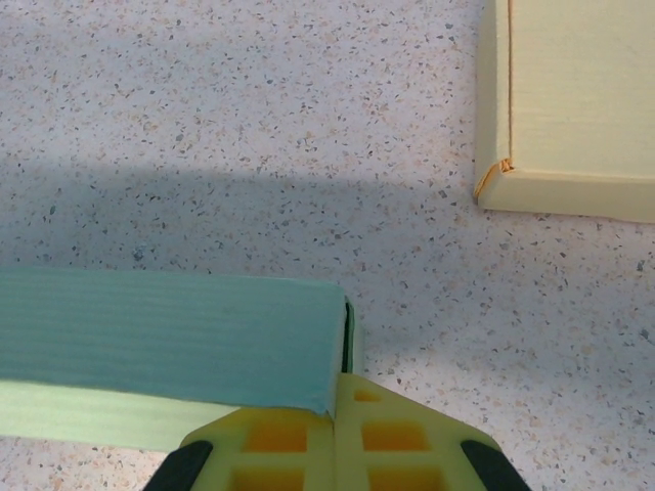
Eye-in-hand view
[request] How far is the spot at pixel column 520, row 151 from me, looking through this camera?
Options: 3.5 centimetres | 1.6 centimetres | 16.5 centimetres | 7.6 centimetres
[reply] 16.5 centimetres
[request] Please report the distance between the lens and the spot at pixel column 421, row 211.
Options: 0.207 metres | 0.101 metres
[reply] 0.207 metres
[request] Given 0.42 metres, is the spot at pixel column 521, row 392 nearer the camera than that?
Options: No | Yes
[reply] Yes
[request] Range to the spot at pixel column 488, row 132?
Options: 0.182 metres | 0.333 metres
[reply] 0.182 metres
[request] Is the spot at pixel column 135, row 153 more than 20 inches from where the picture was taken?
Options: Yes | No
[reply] No
